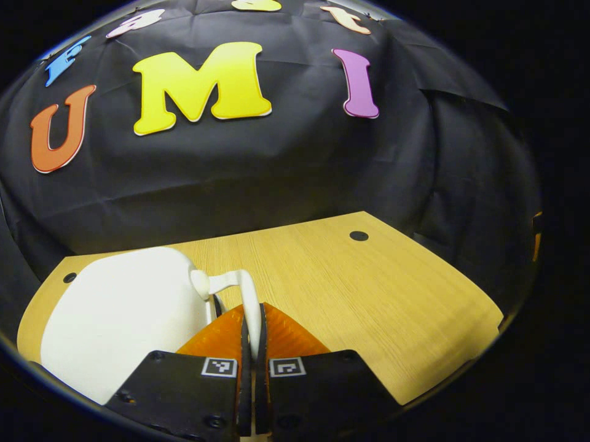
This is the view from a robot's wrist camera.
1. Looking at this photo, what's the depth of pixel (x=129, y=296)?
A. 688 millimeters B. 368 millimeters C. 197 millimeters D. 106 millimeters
D
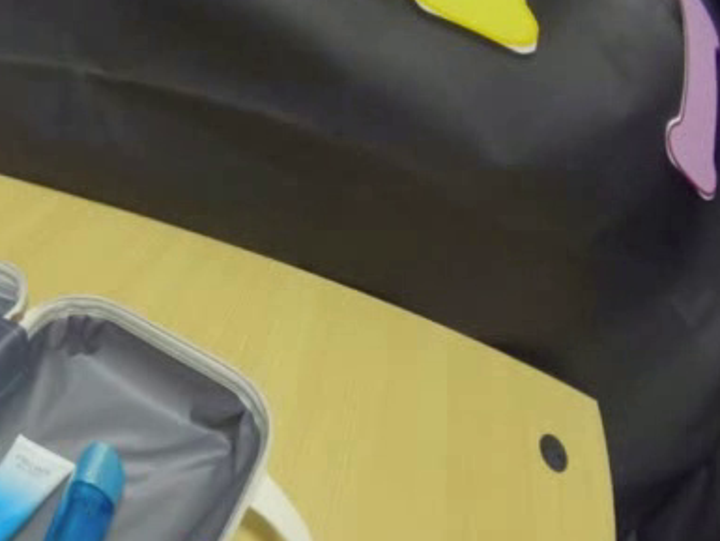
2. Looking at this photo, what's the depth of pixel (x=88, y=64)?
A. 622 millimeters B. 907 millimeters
A
